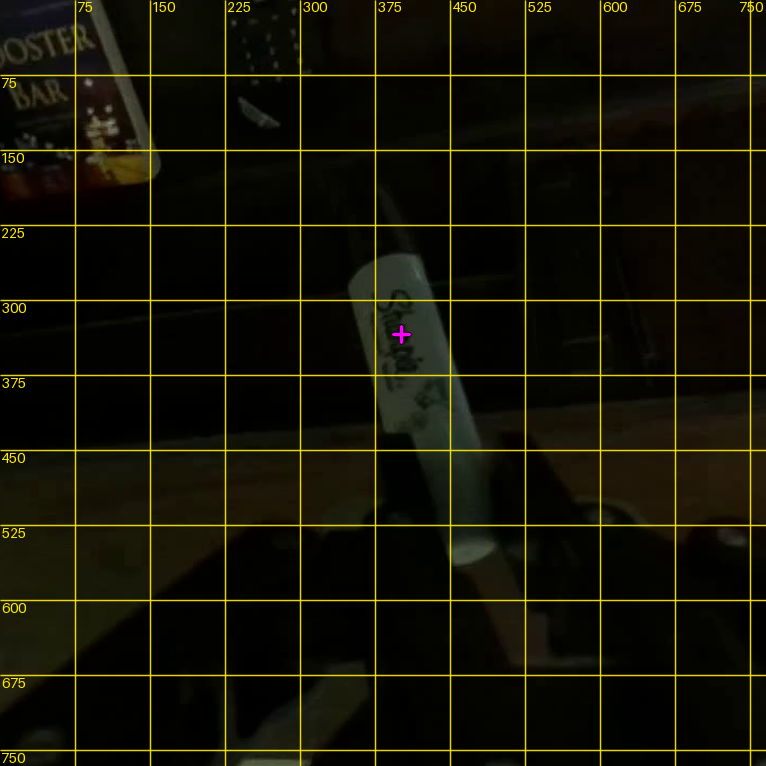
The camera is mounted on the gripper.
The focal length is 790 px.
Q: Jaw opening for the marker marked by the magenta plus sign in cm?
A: 2.1 cm
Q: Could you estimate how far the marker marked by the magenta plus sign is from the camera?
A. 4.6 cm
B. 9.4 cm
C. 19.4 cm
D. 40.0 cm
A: C
